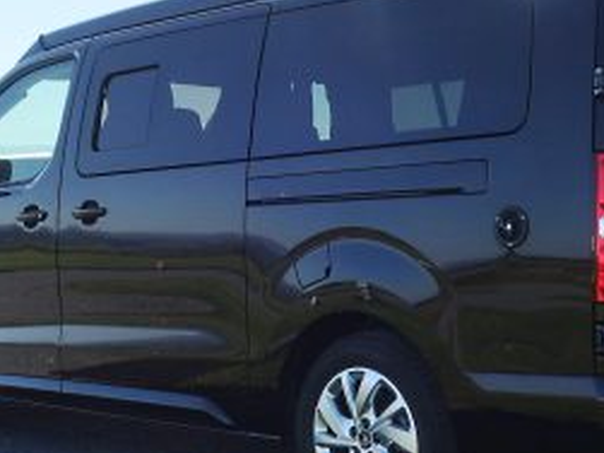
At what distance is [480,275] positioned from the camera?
4.23m

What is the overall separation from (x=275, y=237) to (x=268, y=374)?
56 centimetres

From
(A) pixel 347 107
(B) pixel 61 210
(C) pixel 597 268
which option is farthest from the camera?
(B) pixel 61 210

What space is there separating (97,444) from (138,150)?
1.80 m

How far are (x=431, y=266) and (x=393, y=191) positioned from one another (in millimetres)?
326

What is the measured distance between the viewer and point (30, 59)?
6655mm

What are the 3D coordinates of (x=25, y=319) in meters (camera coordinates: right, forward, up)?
(-1.40, 6.34, -0.47)

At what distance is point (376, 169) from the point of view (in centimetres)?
459

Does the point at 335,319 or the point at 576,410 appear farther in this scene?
the point at 335,319

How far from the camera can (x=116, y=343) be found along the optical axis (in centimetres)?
578

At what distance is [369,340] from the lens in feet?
15.2

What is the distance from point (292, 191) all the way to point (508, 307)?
3.69 ft

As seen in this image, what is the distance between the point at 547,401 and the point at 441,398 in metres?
0.46

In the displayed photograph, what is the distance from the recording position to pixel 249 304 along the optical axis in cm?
509

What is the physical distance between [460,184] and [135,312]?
195cm

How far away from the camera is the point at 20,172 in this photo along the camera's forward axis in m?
6.49

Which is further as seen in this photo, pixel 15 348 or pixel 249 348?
pixel 15 348

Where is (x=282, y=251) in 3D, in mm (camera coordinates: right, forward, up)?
(-76, 4934, -99)

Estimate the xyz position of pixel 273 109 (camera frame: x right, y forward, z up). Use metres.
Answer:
(-0.12, 5.10, 0.48)

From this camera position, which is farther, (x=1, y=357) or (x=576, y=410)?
(x=1, y=357)

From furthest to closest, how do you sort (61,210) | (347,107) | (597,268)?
(61,210), (347,107), (597,268)

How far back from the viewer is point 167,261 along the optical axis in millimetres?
5477

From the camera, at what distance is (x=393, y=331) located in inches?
181
